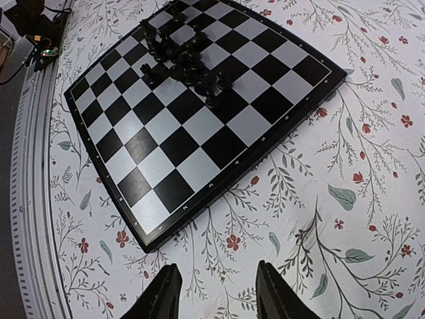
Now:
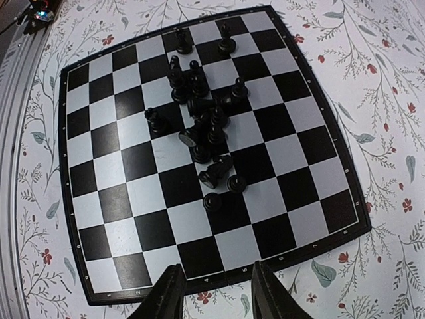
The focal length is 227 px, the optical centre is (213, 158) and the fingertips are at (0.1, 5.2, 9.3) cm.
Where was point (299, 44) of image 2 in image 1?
[268, 16]
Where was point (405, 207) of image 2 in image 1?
[404, 122]
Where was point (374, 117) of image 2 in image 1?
[349, 55]
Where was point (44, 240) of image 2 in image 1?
[80, 231]
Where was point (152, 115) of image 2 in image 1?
[145, 71]
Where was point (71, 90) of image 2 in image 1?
[78, 99]
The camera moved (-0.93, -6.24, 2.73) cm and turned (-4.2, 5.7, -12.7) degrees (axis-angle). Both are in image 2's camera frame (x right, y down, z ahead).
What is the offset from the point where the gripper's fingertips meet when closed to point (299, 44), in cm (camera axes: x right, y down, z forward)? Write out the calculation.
Same point in image 1: (268, 16)
Lens distortion: too large to triangulate
Depth by eye ~ 23.7 cm
Right of the camera ~ 10.4 cm
Down from the camera ~ -13.7 cm
From the fingertips = (right, down, depth) - fingertips = (10.4, -13.7, 23.7) - (0.1, 5.2, 9.3) = (10.3, -18.9, 14.4) cm
If I closed now, would that point be between the fingertips? no
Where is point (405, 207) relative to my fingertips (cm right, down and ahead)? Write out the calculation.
Same point in image 1: (404, 122)
Lens distortion: too large to triangulate
Depth by eye ~ 18.4 cm
Right of the camera ~ 21.2 cm
Down from the camera ~ 5.4 cm
From the fingertips = (right, down, depth) - fingertips = (21.2, 5.4, 18.4) - (0.1, 5.2, 9.3) = (21.1, 0.2, 9.1) cm
If I closed now, would that point be between the fingertips? no
